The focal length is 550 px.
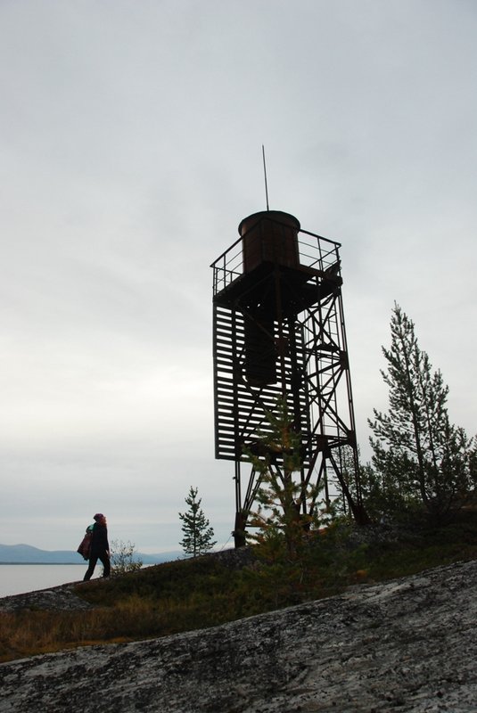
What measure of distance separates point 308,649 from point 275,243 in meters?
21.1

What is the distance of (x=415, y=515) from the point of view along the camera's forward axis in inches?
836

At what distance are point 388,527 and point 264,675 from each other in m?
17.6

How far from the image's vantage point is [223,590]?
16062mm

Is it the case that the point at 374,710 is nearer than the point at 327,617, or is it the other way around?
the point at 374,710

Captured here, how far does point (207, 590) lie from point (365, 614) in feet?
37.7

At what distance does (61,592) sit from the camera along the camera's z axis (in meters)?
15.7

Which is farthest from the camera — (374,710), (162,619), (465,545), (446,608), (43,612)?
(465,545)

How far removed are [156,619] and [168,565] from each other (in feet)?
32.1

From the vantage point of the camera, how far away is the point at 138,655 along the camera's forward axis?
6055mm

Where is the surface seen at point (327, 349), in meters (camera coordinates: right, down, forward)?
(4.05, -0.30, 24.95)

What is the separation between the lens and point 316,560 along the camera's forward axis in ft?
37.6

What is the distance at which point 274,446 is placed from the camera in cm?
1354

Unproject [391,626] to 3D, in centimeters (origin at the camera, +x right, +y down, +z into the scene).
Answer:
(149, 262, 532)

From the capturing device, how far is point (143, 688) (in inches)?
204

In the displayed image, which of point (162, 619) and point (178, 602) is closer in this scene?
point (162, 619)

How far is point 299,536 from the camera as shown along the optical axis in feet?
38.9

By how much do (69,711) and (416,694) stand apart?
10.5 ft

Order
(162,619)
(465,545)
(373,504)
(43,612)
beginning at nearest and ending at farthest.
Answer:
(162,619) < (43,612) < (465,545) < (373,504)

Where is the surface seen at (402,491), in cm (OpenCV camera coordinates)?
(693, 570, 2317)

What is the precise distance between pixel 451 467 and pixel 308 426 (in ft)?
19.7

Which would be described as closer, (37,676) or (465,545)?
(37,676)

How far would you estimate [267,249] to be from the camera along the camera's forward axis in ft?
80.4
